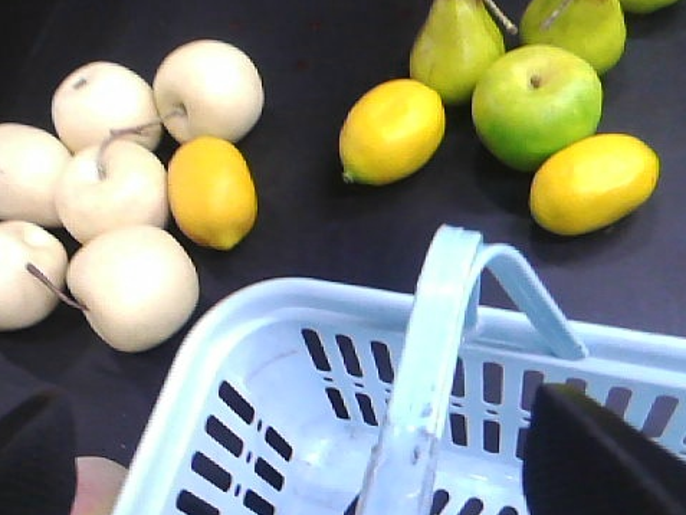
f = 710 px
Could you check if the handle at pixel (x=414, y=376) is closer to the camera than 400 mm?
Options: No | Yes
Yes
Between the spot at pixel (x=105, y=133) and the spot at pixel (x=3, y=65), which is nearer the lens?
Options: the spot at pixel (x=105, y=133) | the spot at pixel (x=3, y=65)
the spot at pixel (x=105, y=133)
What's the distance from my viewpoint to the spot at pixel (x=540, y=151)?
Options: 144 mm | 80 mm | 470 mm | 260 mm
470 mm
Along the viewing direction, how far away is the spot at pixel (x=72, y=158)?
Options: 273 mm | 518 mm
518 mm
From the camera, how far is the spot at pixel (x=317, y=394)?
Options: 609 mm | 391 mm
391 mm
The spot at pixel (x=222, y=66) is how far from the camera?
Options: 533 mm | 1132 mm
533 mm
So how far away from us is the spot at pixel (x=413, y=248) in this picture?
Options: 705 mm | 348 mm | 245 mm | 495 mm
495 mm
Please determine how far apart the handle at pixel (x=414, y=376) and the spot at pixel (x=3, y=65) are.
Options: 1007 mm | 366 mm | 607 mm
607 mm
